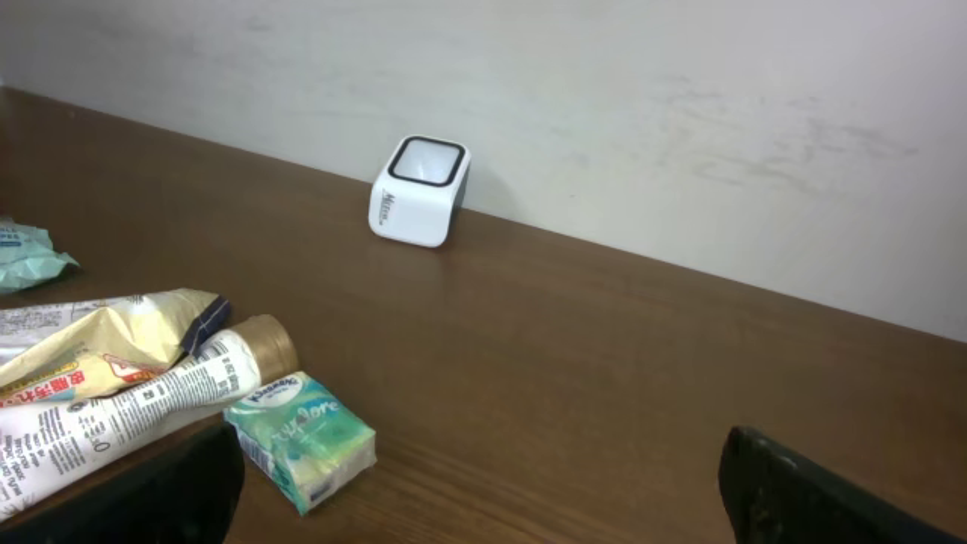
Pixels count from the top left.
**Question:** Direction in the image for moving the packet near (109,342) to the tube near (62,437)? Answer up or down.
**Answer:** down

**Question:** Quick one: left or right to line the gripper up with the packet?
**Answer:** left

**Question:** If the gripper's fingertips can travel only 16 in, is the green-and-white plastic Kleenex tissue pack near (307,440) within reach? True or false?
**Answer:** true

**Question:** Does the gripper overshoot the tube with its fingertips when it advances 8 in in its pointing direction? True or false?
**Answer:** true

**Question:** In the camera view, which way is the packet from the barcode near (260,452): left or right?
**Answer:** left

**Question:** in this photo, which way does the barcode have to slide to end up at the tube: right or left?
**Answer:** left

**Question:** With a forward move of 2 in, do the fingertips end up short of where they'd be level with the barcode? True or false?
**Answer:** true

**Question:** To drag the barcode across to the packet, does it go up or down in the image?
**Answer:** up

